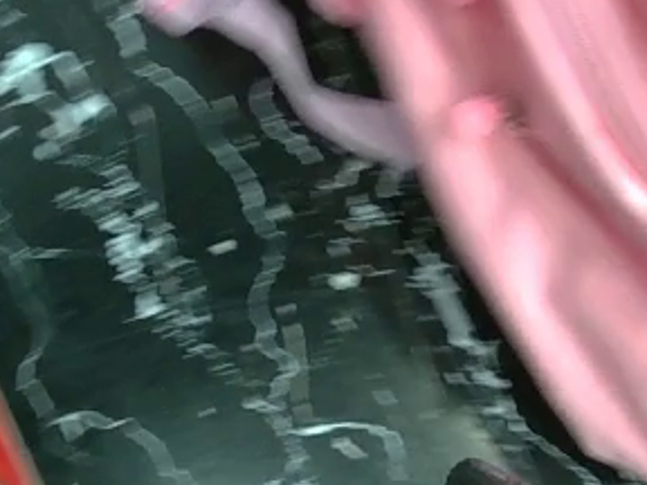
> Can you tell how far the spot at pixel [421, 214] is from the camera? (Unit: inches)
Its depth is about 14.2 in.
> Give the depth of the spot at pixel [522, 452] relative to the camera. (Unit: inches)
The depth is 13.4 in.
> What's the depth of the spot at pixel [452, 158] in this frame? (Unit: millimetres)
Approximately 289 mm.
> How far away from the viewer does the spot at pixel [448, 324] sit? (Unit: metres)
The depth is 0.348 m.
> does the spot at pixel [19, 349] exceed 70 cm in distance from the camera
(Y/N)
N
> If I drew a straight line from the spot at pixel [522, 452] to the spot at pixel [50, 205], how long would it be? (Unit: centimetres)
Estimated: 20.1 cm.
